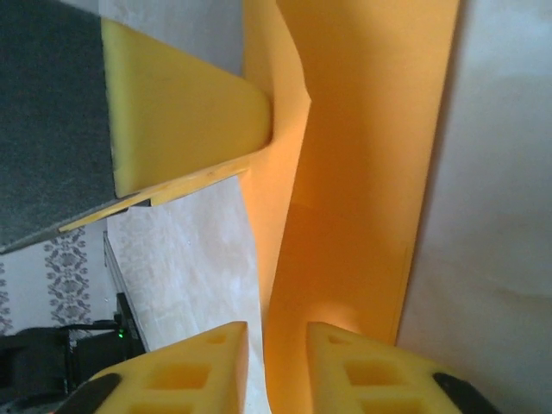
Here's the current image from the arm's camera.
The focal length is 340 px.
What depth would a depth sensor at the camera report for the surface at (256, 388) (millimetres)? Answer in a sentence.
The surface at (256, 388) sits about 157 millimetres away.

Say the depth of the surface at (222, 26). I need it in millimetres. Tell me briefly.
Around 157 millimetres.

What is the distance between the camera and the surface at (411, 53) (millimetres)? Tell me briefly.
Roughly 76 millimetres.

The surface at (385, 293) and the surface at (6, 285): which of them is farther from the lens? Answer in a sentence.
My answer is the surface at (6, 285).

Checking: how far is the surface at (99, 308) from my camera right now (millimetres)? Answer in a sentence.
I'd say 726 millimetres.

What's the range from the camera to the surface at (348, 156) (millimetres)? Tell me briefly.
Depth: 95 millimetres.

